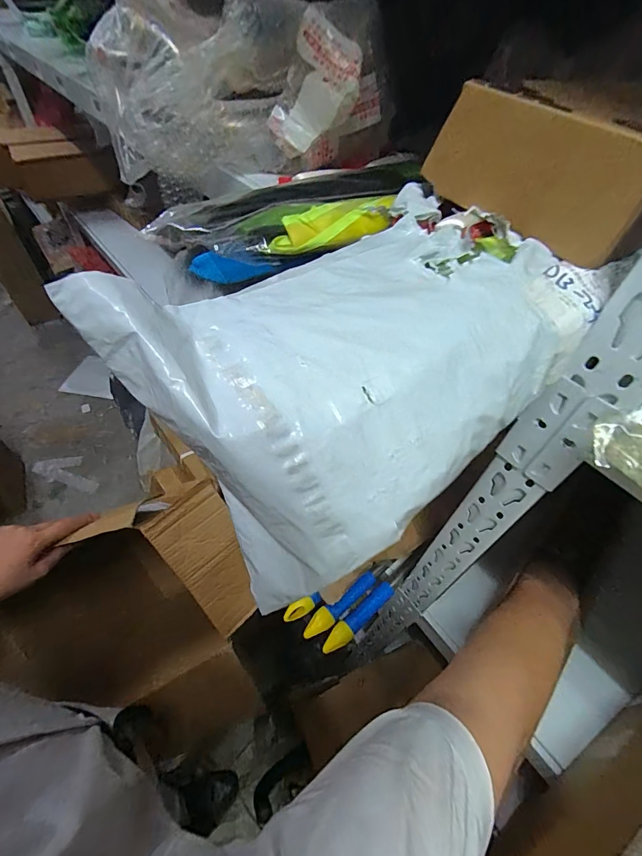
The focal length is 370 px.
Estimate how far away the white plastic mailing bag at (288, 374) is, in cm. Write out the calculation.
Opposite edges: (230, 511), (579, 271)
Physical size ~ 24.3 cm
Size in pixels = sqrt((579 - 230)**2 + (511 - 271)**2) = 424 px
Depth = focal length * physical size / size in pixels = 370 * 24.3 / 424 = 21.2 cm
